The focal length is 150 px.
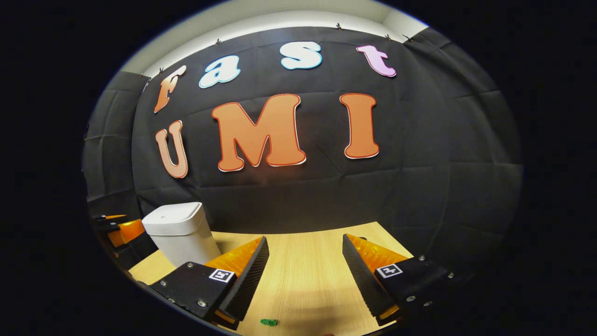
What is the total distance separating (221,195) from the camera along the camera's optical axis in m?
0.723

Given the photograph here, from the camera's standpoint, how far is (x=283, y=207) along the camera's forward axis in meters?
0.749

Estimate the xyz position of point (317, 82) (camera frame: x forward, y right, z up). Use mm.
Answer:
(606, 82, 486)

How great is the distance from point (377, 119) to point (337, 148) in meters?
0.283

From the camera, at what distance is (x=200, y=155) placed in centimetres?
66.4

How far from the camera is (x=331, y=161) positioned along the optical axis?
2.294ft

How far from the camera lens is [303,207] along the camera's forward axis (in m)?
0.754

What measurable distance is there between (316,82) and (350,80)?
0.179 meters

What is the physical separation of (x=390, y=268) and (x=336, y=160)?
2.138ft

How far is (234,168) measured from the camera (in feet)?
2.240

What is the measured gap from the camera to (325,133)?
2.189ft

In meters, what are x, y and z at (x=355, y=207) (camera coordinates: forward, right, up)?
(0.767, 0.298, -0.219)

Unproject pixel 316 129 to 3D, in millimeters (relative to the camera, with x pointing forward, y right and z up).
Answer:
(660, 75, 218)

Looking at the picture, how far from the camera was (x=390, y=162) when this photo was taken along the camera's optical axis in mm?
713

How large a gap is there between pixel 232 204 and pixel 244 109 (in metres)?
0.551

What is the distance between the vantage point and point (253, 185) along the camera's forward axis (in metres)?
0.715

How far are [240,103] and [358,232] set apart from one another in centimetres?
95.2

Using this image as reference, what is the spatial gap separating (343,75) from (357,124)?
0.303 meters
